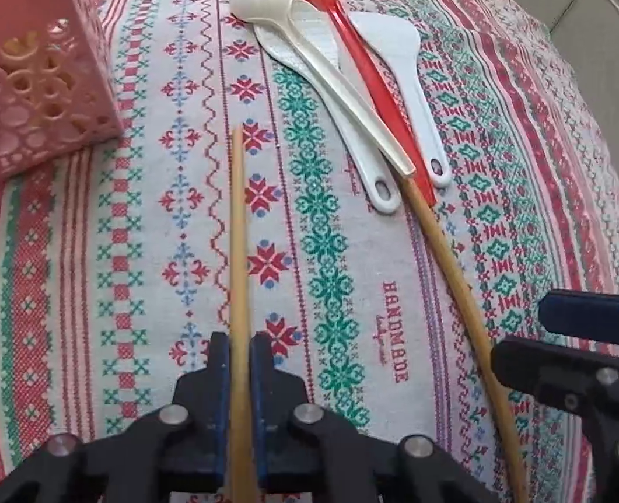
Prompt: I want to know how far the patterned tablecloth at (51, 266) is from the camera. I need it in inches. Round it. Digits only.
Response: 4

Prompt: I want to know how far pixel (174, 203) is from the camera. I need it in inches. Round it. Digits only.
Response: 5

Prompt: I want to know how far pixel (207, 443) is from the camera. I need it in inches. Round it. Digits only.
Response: 3

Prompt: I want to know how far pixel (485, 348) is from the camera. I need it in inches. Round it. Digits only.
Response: 5

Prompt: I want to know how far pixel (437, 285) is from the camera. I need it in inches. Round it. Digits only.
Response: 6

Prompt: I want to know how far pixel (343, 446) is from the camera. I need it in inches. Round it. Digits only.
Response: 3

